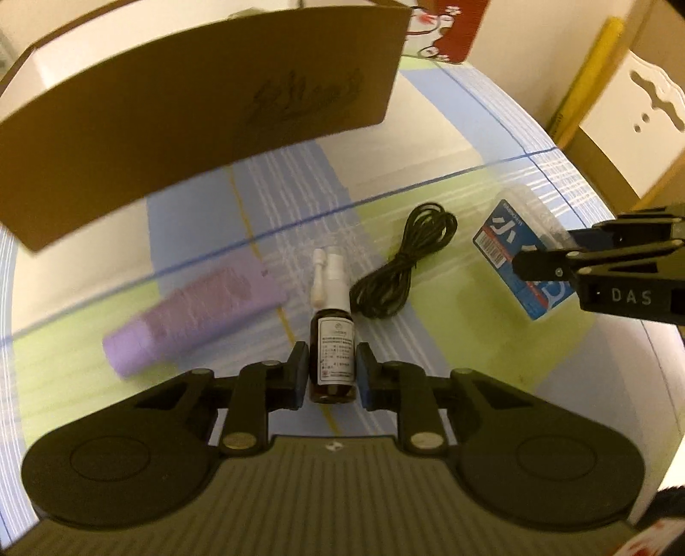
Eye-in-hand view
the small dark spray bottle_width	0.8 inches
